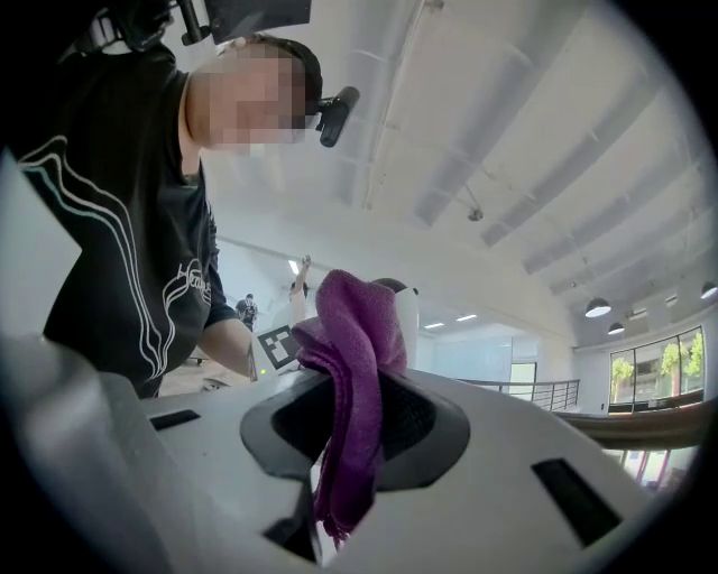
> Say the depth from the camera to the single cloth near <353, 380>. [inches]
3.5 inches
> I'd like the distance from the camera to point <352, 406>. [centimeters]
8.5 centimeters
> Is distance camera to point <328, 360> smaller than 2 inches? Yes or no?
no
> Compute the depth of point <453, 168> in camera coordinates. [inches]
78.9 inches
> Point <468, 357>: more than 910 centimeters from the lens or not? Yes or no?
no
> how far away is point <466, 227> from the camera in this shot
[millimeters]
2932 millimeters
